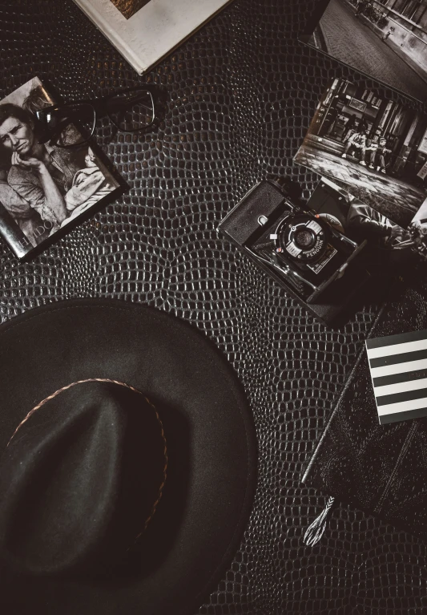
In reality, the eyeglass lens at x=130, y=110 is 0.055 m wide.
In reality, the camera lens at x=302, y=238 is 0.057 m wide.
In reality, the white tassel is 0.016 m wide.
